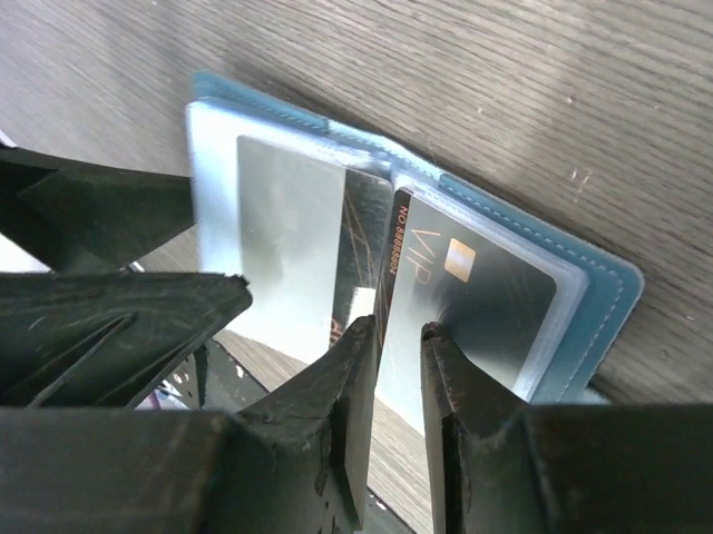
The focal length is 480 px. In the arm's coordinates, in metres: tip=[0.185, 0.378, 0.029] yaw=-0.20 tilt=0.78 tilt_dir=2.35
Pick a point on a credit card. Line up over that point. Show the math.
Credit card: pixel (475, 288)
Going straight down, the gripper lands at: (404, 326)
Offset right in the picture ≈ 0.023 m
Offset up in the picture ≈ 0.021 m
Picture right, in the arm's axes = (cos(yaw), sin(yaw)) = (cos(-0.20), sin(-0.20)) = (0.980, -0.199)
Picture up, in the arm's axes = (-sin(yaw), cos(yaw)) = (0.199, 0.980)
Move = offset right × picture right + offset up × picture up = 0.023 × (0.980, -0.199) + 0.021 × (0.199, 0.980) = (0.027, 0.016) m
New position = tip + move = (0.185, 0.378) + (0.027, 0.016) = (0.212, 0.394) m
Distance to move = √(0.027² + 0.016²) = 0.031 m
Already lined up (within 0.02 m)? 0.031 ≥ 0.02, so no
